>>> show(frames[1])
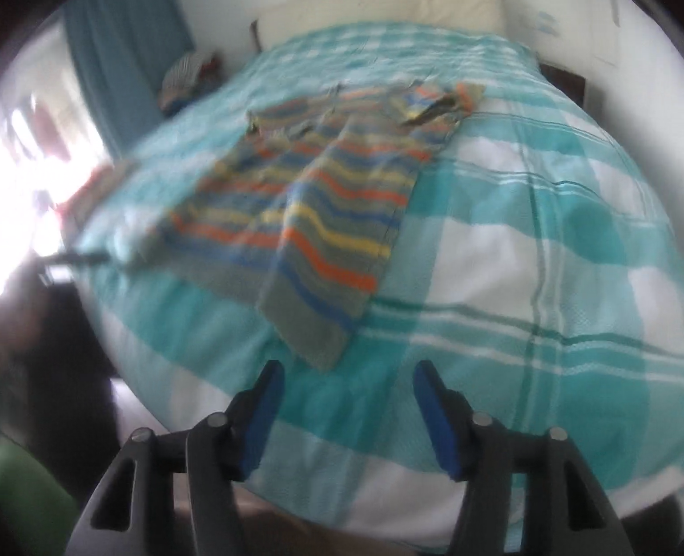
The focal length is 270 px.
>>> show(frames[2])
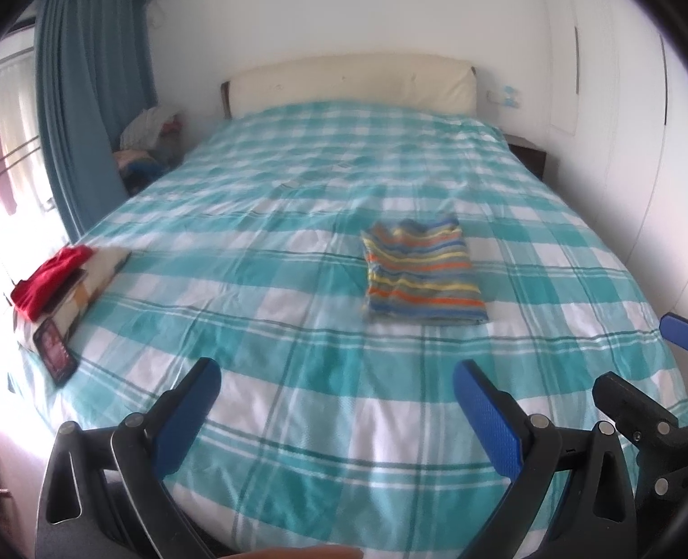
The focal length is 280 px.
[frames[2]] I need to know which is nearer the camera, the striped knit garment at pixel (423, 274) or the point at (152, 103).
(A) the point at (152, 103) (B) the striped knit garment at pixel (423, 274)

B

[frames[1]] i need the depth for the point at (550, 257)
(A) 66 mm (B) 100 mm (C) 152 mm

C

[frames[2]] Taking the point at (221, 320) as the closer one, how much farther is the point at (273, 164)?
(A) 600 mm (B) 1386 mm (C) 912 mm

A

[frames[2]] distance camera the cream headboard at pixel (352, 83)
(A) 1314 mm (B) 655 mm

A

